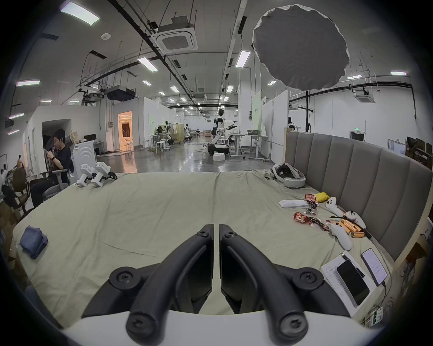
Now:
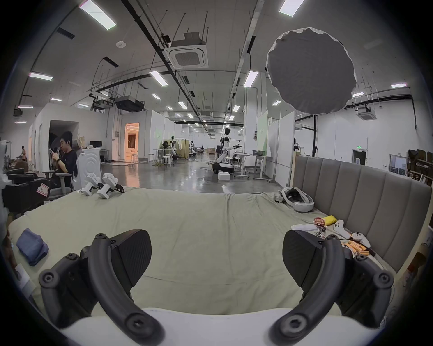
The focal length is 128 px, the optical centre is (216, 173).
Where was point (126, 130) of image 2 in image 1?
[119, 119]
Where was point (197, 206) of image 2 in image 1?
[185, 185]
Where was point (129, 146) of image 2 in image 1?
[124, 135]
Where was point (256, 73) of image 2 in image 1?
[248, 53]
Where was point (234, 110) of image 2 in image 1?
[228, 91]
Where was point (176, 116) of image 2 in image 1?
[169, 101]
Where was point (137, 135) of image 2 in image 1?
[131, 124]
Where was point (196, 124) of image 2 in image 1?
[190, 107]
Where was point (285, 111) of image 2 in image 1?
[280, 91]
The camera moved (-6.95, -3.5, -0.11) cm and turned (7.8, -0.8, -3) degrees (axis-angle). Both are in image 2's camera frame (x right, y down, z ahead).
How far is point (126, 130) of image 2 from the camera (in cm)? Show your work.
Match in image 1: (119, 119)
Lens distortion: too large to triangulate
Estimated depth: about 604.2 cm
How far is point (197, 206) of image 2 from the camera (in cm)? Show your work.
Match in image 1: (185, 185)
Lens distortion: small
With the camera's turn undone = (185, 185) rotated by (-7.8, 0.8, 3) degrees = (185, 201)
Parallax in x = 185 - 197 = -12 px
Pixels from centre = 185 - 216 = -31 px
Depth = (focal length * move right - pixels from centre * move ahead) / parallax = (128 * (-6.95) - (-31) * (-0.11)) / (-12) = (-889.6 - 3.41) / (-12) = -893.01 / (-12) = 74.4 cm
